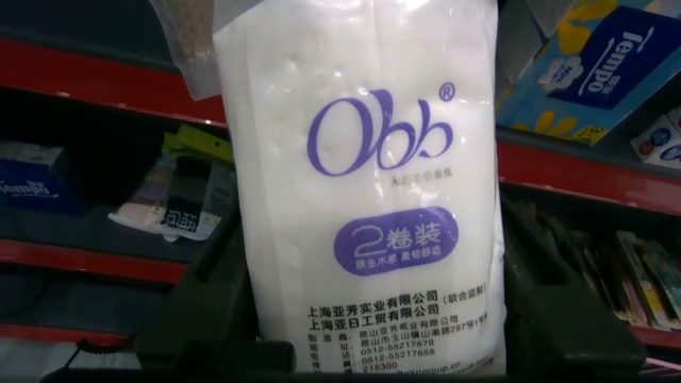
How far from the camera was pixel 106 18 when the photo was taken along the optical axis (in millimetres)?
316

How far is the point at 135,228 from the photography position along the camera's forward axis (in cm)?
63.3

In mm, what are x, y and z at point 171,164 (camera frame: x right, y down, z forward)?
(-324, -52, 679)

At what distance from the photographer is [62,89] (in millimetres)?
288

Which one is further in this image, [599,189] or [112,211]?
[112,211]

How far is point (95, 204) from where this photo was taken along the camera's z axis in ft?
2.109

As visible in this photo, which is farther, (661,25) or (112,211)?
(112,211)

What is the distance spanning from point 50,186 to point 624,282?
1075mm

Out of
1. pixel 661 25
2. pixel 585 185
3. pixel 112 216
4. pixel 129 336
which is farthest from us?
pixel 129 336

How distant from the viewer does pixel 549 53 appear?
0.277m

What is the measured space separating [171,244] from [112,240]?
10.1 cm

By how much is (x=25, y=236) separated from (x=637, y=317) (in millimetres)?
1130

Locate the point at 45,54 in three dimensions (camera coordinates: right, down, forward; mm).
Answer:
(-238, -111, 283)

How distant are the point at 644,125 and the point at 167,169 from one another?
72.1cm

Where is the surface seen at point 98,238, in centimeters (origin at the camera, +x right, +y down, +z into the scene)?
(-42.3, 8.4, 61.3)

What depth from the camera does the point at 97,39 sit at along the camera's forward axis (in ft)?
0.974

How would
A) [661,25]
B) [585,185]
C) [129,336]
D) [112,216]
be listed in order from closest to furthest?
[661,25]
[585,185]
[112,216]
[129,336]

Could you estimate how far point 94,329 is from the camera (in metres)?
0.844

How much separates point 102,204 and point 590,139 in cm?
75.6

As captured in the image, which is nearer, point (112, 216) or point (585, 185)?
point (585, 185)

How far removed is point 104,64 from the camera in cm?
28.8

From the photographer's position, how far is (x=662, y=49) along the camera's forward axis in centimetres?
26.7

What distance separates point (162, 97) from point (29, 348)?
0.956m
